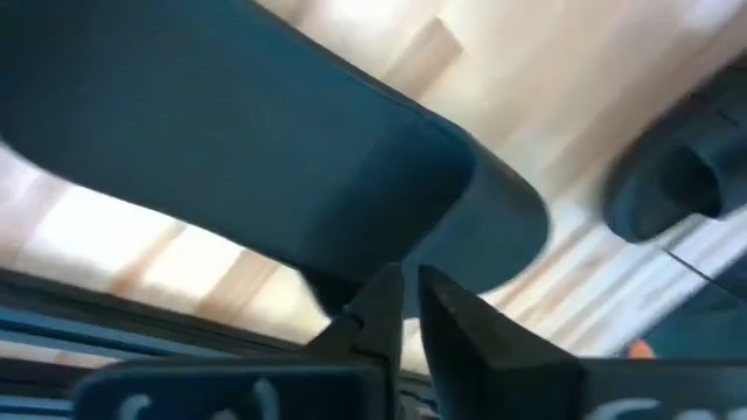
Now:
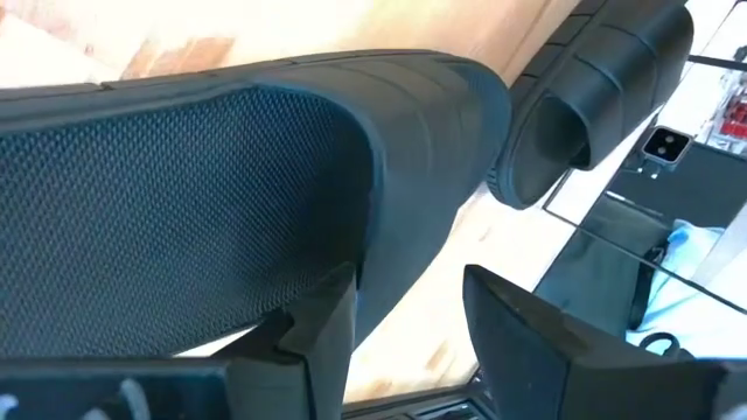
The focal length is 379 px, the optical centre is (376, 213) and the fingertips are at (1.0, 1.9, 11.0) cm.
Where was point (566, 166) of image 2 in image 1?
[689, 211]
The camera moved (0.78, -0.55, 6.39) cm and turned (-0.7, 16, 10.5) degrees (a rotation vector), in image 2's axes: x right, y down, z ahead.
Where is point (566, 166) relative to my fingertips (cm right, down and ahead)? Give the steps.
Same point in image 1: (689, 211)
Lens distortion: small, but the shift is too small to rely on once the turn is undone
Depth by eye ~ 31.5 cm
Right of the camera = (x - centre x) * depth / focal length = (566 - 376) * 31.5 / 379 = 15.8 cm
Down from the camera = (y - centre y) * depth / focal length = (166 - 213) * 31.5 / 379 = -3.9 cm
Offset = (right, down, depth) - fingertips = (15.8, -3.9, 31.5) - (1.0, 1.9, 11.0) = (14.8, -5.8, 20.5) cm
Is that point where the fingertips would close? no
